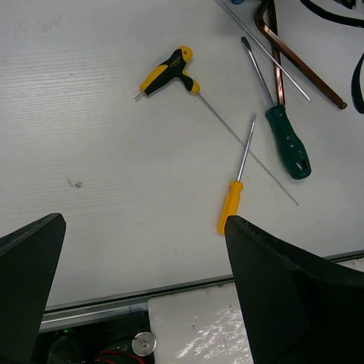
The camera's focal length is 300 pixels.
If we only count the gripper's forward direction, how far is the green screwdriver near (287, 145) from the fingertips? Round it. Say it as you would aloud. Nineteen centimetres
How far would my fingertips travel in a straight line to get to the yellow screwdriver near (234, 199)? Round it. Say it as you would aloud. Twenty-four centimetres
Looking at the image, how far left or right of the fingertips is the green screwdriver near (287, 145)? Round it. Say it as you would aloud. Seventeen centimetres to the right
